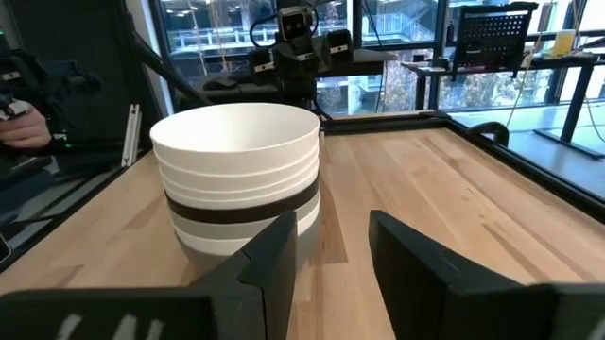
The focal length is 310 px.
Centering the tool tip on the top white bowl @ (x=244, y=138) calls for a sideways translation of 8.7cm to the left.
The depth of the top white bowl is 36.6cm.
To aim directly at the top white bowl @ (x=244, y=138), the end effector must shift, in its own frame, down.
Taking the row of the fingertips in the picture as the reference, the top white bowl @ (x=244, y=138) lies above it.
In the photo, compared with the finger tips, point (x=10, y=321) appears lower.
